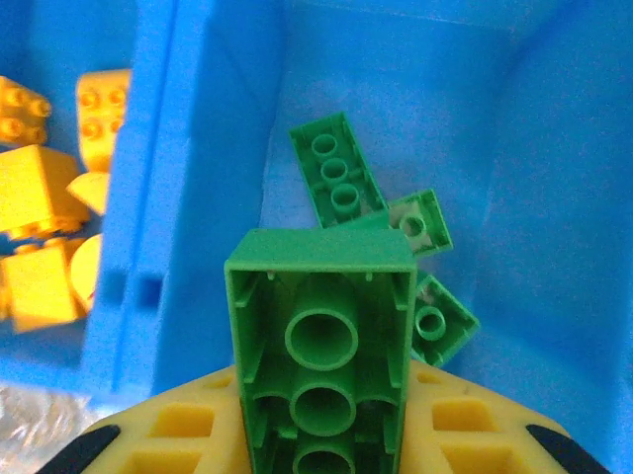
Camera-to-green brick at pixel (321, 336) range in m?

0.075 metres

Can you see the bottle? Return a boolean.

False

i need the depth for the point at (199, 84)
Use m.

0.116 metres

